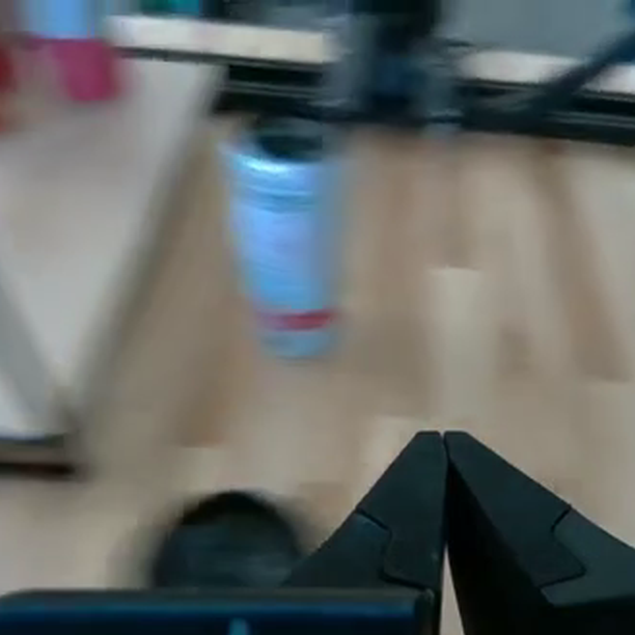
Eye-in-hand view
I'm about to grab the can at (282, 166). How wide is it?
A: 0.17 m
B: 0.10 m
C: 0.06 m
C
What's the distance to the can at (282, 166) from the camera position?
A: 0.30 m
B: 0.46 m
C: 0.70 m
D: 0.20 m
A
